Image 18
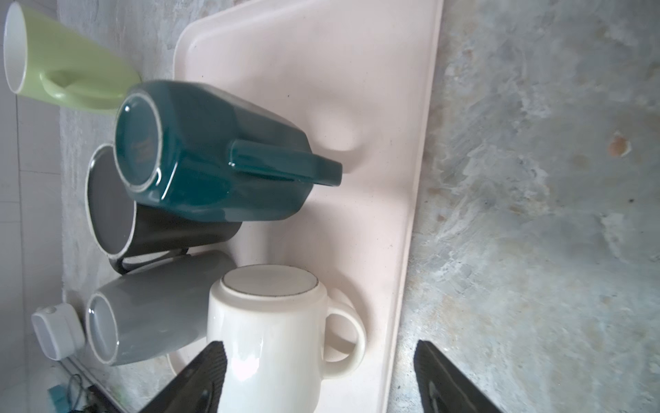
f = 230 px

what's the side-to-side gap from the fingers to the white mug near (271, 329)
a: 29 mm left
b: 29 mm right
a: 29 mm left

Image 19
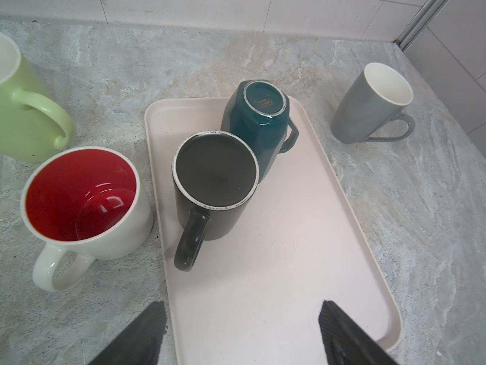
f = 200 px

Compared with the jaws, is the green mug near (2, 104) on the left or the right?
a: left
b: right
a: left

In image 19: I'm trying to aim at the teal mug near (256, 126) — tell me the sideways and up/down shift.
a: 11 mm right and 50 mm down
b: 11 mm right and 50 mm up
b: 11 mm right and 50 mm up

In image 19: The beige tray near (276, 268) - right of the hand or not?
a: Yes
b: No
a: Yes

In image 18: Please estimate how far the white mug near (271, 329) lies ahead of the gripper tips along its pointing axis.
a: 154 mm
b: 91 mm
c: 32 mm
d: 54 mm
c: 32 mm

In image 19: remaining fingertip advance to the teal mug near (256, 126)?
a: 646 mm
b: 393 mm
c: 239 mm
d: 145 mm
d: 145 mm

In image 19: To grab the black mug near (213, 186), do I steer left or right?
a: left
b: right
a: left

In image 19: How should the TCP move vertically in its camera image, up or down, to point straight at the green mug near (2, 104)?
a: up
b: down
a: up

